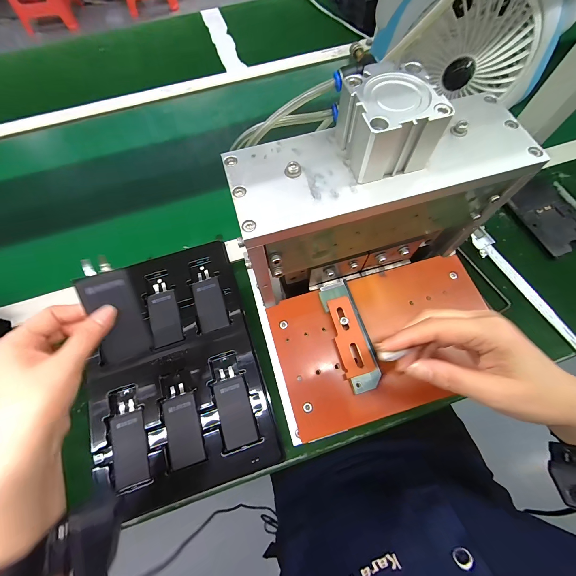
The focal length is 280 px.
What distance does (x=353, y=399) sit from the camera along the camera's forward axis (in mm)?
269

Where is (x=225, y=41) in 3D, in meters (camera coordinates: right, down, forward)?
(-0.162, -0.642, 0.721)

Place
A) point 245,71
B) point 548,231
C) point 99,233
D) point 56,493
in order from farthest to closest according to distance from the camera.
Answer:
point 245,71
point 99,233
point 548,231
point 56,493

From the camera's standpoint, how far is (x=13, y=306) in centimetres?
42.3

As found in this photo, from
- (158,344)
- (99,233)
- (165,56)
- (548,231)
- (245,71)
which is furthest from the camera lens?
(165,56)

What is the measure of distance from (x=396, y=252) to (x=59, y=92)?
1.07 meters

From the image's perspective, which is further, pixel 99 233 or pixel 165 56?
pixel 165 56

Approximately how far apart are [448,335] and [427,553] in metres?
0.16

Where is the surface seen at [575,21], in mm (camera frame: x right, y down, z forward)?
(391, -361, 375)

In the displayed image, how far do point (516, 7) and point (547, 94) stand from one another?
0.12 metres

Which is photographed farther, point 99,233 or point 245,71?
point 245,71

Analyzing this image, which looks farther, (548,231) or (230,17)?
(230,17)

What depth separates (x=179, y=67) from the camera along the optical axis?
29.18 inches

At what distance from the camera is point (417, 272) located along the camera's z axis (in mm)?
313

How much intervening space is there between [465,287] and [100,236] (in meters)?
0.68

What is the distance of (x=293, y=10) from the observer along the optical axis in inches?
30.69

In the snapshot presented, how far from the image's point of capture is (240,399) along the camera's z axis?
0.37 meters

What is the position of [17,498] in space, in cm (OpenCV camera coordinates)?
(-18.5, 14.4, 18.9)

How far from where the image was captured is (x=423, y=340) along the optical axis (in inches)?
7.86

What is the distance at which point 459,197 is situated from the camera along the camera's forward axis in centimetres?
21.9

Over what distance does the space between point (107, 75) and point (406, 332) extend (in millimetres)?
1048

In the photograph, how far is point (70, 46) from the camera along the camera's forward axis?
0.73 m

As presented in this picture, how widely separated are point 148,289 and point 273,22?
81.9 centimetres
